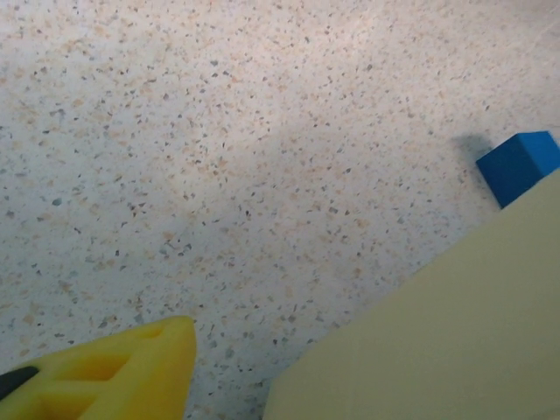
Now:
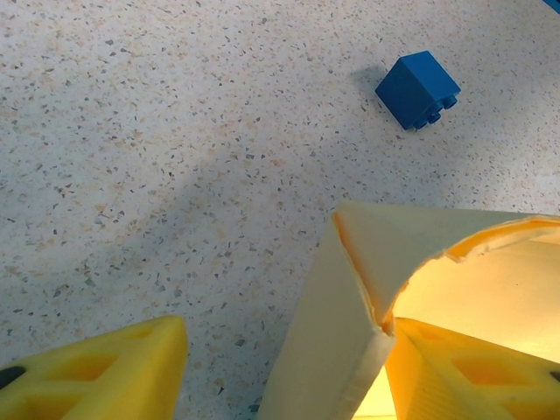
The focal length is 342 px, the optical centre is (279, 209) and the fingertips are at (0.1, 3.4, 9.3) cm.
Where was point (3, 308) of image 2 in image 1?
[45, 328]
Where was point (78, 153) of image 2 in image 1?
[159, 171]
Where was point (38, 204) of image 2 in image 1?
[108, 218]
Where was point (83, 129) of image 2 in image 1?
[170, 146]
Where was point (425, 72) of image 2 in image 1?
[544, 154]
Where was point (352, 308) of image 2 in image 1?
out of view
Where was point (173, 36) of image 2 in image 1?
[277, 67]
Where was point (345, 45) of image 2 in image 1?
[449, 108]
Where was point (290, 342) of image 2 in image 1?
out of view
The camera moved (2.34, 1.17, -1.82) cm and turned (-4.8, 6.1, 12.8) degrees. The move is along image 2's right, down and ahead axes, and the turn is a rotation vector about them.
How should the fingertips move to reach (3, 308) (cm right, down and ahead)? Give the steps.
Match in image 1: (45, 328)
Lens distortion: small
With the camera's turn undone = (45, 328) rotated by (4.8, -6.1, -12.8) degrees = (28, 359)
Shift in y = 359 − 308 = 51 px
Pixels from centre = 359 − 209 = 150 px
Depth = (focal length × move down − pixels from centre × move ahead) ÷ shift = (342 × 1.17 − 150 × (-1.82)) ÷ 51 = (400.14 − (-273)) ÷ 51 = 673.14 ÷ 51 = 13.2 cm
Right of the camera ≈ -10.8 cm
Down from the camera ≈ 3.9 cm
From the fingertips = (right, down, depth) − fingertips = (-10.8, 3.9, 13.2) − (0.1, 3.4, 9.3) = (-10.9, 0.5, 3.9) cm
Between the fingers? no
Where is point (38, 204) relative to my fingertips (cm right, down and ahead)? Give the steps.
Match in image 1: (108, 218)
Lens distortion: small
With the camera's turn undone = (108, 218) rotated by (4.8, -6.1, -12.8) degrees = (64, 233)
Shift in y = 233 − 204 = 29 px
Pixels from centre = 233 − 209 = 24 px
Depth = (focal length × move down − pixels from centre × move ahead) ÷ shift = (342 × 1.17 − 24 × (-1.82)) ÷ 29 = (400.14 − (-43.68)) ÷ 29 = 443.82 ÷ 29 = 15.3 cm
Right of the camera = (x − centre x) × depth ÷ focal length = (38 − 279) × 15.3 ÷ 342 = -10.8 cm
Down from the camera = (y − centre y) × depth ÷ focal length = (204 − 209) × 15.3 ÷ 342 = -0.2 cm
From the fingertips = (right, down, depth) − fingertips = (-10.8, -0.2, 15.3) − (0.1, 3.4, 9.3) = (-10.9, -3.6, 6.0) cm
Between the fingers? no
